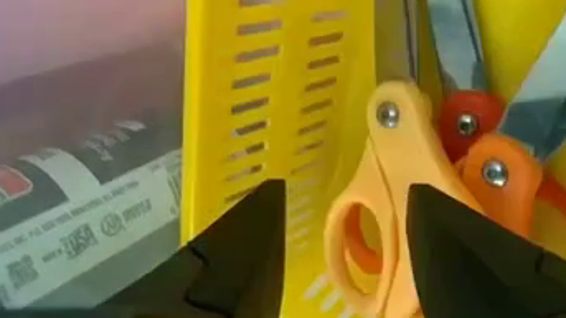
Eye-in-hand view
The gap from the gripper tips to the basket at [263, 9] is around 5.0cm.
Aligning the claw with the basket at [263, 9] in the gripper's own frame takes 1.9cm left and 3.4cm up.
